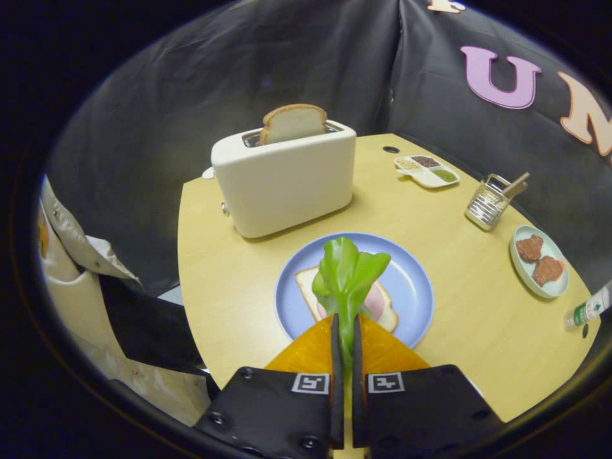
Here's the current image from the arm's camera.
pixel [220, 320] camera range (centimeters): 25.7
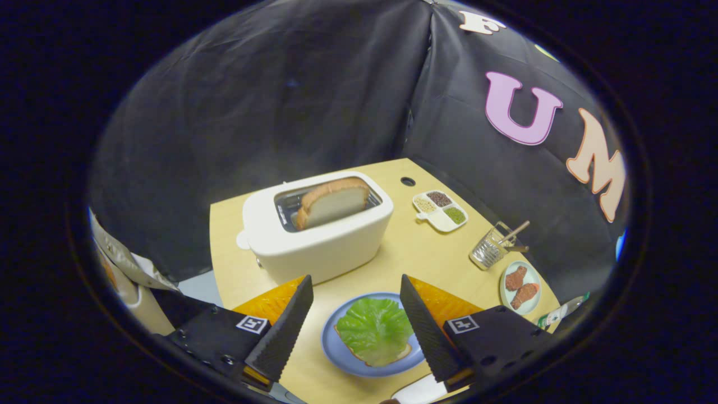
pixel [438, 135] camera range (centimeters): 72.3
